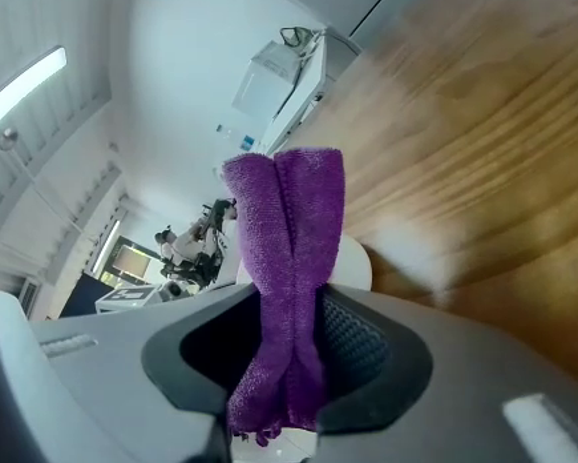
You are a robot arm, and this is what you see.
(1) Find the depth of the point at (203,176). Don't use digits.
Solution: Two hundred ninety-one centimetres.
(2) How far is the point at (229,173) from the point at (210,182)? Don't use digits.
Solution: Three hundred twenty-five centimetres.
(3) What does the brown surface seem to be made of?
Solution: Wood or wood-look laminate
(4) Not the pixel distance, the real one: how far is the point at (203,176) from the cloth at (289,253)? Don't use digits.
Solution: Three hundred twenty-two centimetres.
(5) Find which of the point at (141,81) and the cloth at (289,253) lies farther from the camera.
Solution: The point at (141,81).
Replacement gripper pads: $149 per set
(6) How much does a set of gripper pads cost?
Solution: A set of gripper pads costs $149.
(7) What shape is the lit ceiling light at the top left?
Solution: It is a long, narrow strip.
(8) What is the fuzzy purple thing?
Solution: It looks like a folded cloth or towel.
